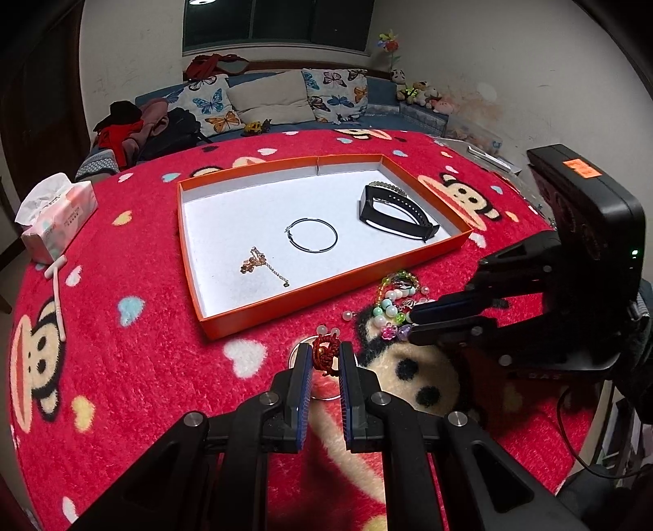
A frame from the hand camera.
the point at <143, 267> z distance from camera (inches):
7.8
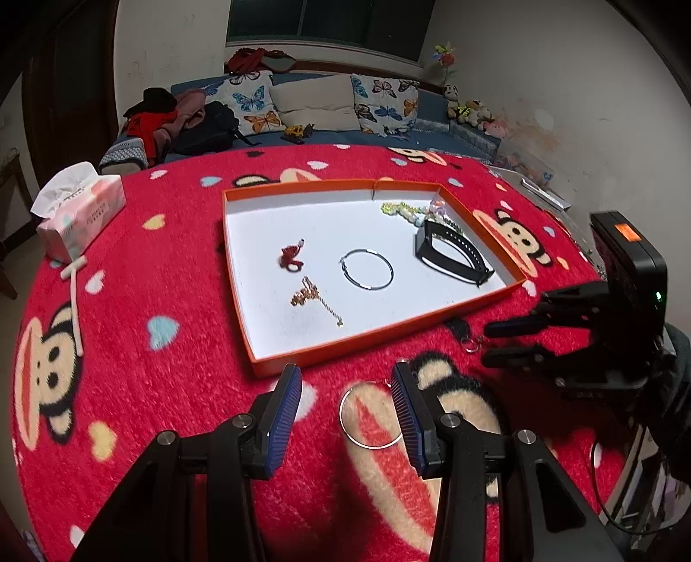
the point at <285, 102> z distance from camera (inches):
50.8
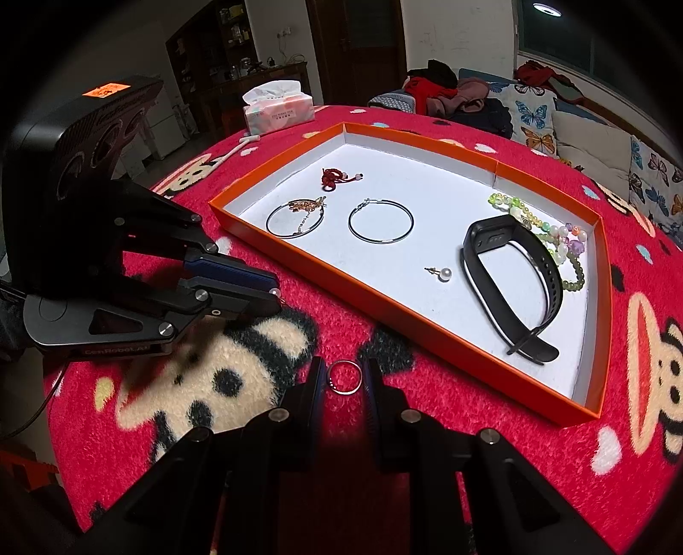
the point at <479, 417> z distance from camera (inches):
4.3
